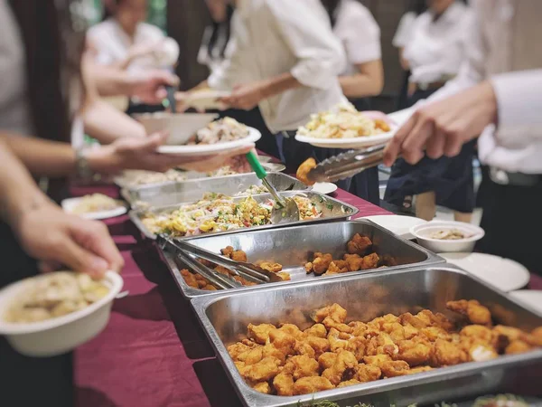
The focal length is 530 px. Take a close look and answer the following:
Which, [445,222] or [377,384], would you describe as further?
[445,222]

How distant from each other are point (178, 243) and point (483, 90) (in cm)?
92

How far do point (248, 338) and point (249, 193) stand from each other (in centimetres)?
42

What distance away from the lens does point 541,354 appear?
2.85ft

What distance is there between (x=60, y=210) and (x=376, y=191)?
122 cm

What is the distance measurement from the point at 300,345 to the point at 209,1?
2.59ft

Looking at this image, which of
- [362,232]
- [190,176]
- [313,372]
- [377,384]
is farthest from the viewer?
[362,232]

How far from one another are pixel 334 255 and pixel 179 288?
23.0 inches

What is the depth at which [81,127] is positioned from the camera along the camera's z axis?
0.71 meters

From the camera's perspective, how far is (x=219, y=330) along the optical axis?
1249 millimetres

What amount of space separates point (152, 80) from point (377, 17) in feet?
2.79

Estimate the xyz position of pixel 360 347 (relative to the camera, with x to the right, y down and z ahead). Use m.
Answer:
(0.21, 0.33, 1.21)

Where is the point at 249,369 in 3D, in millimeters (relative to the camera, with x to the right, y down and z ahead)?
(-45, 350, 1110)

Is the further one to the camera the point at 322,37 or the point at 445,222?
the point at 322,37

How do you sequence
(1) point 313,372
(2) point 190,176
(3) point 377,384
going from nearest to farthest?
(3) point 377,384, (1) point 313,372, (2) point 190,176

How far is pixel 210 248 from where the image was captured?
162 centimetres

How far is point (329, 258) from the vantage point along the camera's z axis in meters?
1.62

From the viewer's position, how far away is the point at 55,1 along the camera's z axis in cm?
63

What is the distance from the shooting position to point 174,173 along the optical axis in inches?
45.3

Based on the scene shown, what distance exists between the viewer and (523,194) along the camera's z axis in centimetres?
112

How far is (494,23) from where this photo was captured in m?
0.95

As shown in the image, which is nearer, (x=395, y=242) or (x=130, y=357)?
(x=130, y=357)

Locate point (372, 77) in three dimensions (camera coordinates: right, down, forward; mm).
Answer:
(631, -783, 3266)
